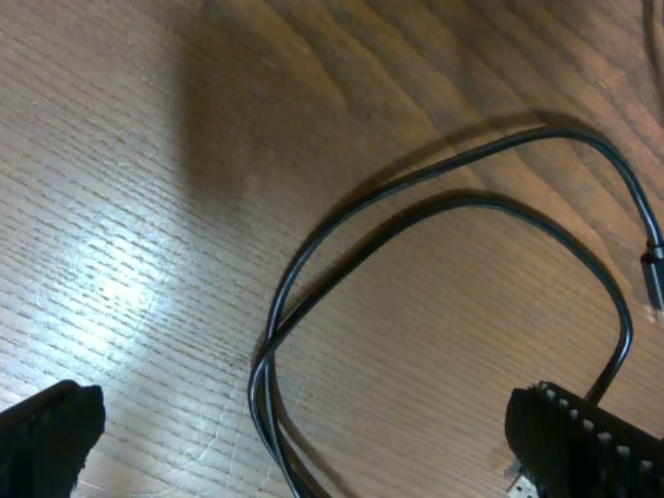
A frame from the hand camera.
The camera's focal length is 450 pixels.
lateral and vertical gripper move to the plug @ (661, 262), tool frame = right: 16.0 centimeters; down: 2.1 centimeters
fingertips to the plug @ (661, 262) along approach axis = 10.6 centimeters
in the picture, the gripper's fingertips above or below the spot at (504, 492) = above
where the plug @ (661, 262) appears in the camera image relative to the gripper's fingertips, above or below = above
